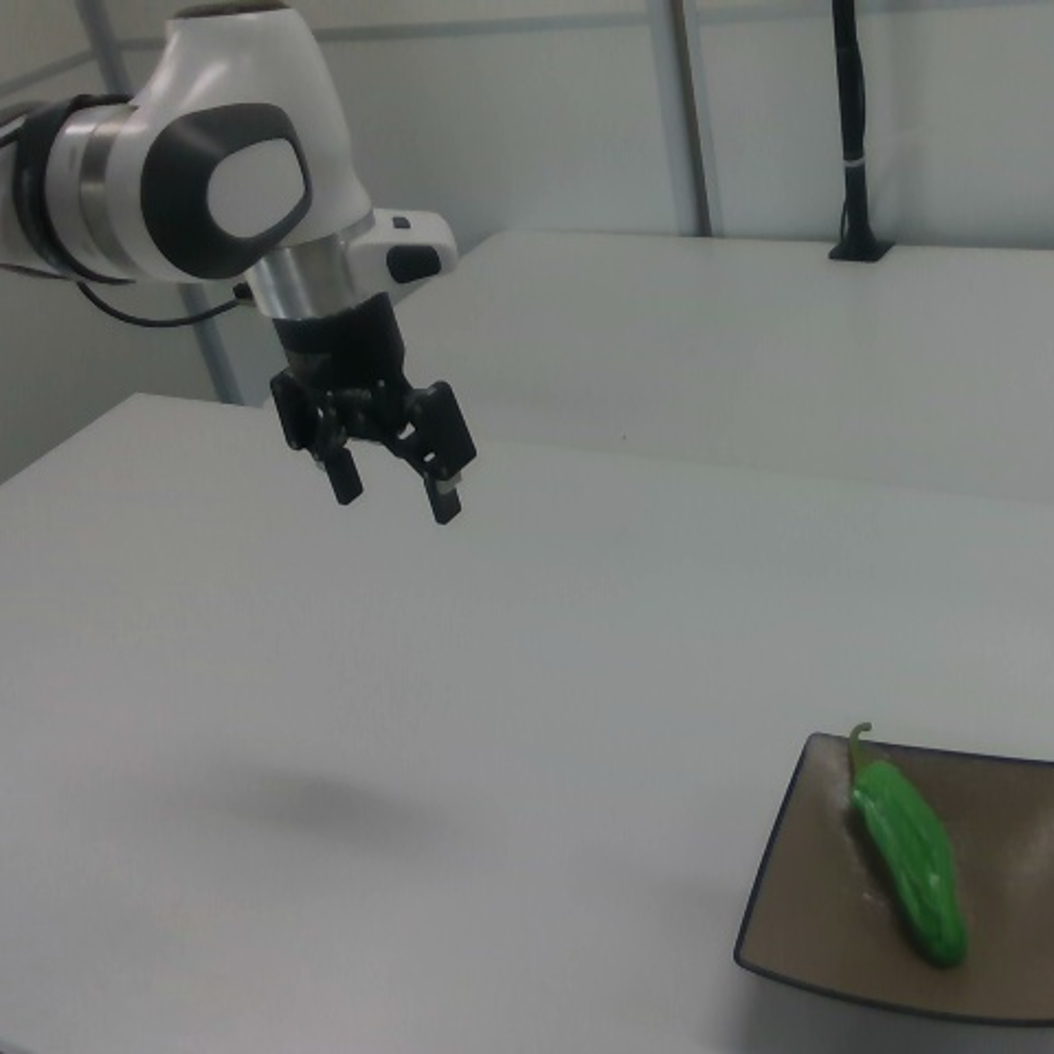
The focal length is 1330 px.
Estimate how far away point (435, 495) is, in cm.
91.4
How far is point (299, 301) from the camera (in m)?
0.821
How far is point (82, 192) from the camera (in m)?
0.710
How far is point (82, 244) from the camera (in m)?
0.729
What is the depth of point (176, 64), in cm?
72.9
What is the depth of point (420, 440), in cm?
90.2
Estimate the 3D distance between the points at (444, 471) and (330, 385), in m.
0.092
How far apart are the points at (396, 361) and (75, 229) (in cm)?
21.6
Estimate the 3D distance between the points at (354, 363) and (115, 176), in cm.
19.5
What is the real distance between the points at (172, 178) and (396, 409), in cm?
22.7
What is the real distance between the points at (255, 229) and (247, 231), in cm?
0.6
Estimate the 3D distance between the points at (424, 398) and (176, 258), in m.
0.194
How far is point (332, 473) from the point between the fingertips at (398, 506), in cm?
5.2
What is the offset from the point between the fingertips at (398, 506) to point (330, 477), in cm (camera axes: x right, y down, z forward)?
-4.9, -2.1, 0.2
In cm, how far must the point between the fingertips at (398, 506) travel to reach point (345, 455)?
5.4
